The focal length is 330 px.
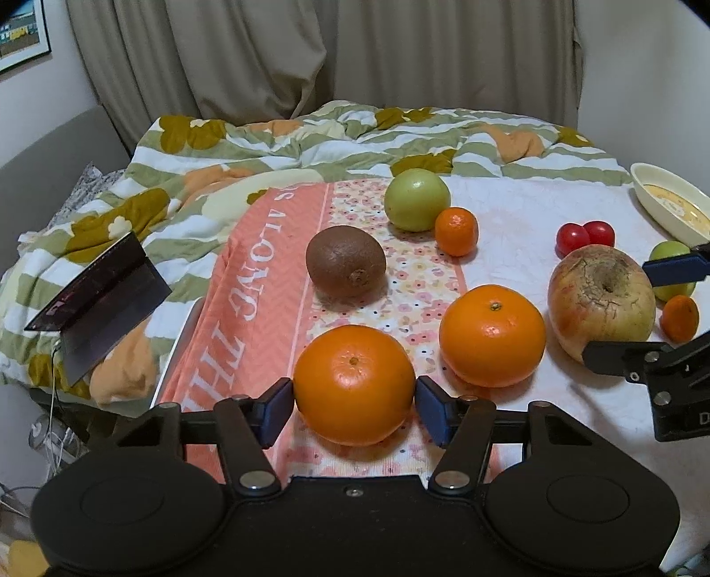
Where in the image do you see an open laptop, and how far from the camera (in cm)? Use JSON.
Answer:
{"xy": [97, 292], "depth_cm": 56.2}

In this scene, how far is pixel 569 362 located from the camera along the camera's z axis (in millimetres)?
171

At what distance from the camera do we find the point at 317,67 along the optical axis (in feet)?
3.213

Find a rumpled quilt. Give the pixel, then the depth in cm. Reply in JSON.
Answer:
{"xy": [310, 142], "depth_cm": 83.9}

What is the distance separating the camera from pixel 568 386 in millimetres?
162

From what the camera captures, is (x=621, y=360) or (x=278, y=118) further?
(x=278, y=118)

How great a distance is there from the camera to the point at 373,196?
31.9 centimetres

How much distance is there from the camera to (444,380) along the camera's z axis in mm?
178

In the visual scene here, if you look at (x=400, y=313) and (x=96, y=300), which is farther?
(x=96, y=300)

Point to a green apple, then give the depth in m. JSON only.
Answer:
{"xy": [416, 199], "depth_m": 0.243}

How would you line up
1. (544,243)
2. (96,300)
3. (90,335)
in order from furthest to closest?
(96,300) > (90,335) > (544,243)

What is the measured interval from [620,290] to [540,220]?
0.157 metres

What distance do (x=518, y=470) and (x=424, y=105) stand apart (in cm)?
150.8

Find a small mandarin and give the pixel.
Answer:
(679, 318)

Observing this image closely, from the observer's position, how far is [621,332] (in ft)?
0.421

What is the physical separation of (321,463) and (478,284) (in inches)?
6.24

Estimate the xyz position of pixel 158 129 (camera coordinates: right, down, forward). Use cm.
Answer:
(-64.3, -59.0, 82.4)

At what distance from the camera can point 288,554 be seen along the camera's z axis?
4.2 centimetres

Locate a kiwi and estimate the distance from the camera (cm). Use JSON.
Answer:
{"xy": [345, 261], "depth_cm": 20.3}

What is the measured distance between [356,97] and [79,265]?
1.199 m

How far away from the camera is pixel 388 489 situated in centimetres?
6.0

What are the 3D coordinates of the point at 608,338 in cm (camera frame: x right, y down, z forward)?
(12.9, 1.5, 13.2)
